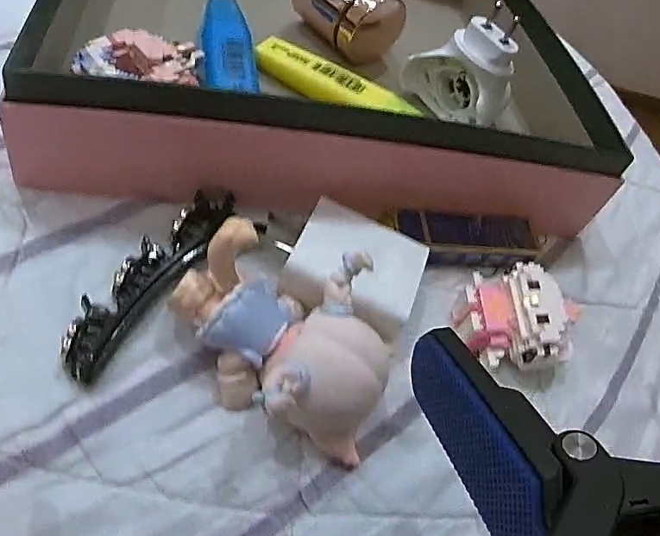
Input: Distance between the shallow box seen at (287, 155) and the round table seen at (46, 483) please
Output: 5.6 in
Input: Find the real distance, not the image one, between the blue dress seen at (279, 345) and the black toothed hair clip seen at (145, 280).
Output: 2.0 in
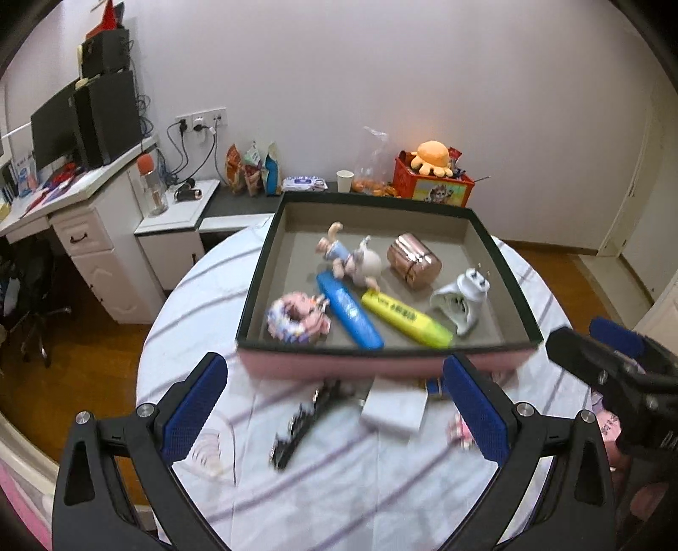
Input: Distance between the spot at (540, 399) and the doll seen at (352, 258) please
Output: 10.7 in
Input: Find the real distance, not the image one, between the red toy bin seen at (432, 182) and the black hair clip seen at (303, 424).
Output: 41.4 in
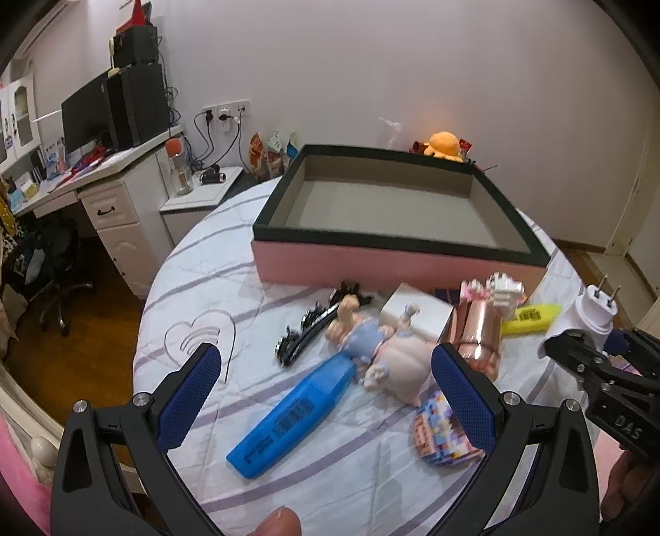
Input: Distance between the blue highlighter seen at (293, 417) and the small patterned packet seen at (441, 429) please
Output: 3.6 in
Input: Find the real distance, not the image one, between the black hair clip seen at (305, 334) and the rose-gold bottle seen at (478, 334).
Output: 4.9 in
